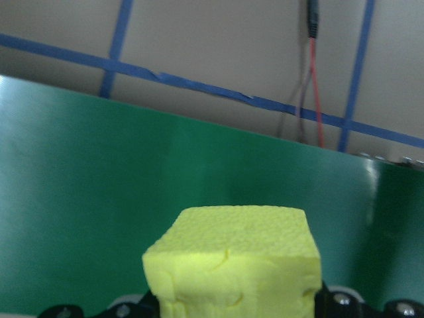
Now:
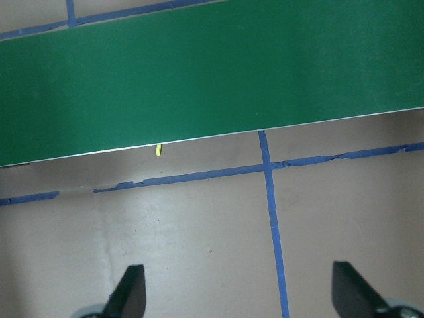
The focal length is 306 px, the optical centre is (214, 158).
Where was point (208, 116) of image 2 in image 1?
out of view
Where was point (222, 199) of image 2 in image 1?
out of view
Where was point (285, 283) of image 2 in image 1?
out of view
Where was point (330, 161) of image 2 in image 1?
out of view
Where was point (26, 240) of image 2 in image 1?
out of view
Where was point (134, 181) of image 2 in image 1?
out of view
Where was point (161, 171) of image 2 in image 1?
out of view
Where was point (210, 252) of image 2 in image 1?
out of view
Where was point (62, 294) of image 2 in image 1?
out of view
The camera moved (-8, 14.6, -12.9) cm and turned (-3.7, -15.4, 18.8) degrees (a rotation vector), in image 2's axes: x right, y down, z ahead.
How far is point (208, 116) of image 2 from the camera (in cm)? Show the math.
In image 1: out of view, so can't triangulate
Depth by eye ≈ 35.4 cm
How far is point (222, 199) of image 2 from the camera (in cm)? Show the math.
In image 1: out of view, so can't triangulate
Depth by eye ≈ 43.2 cm
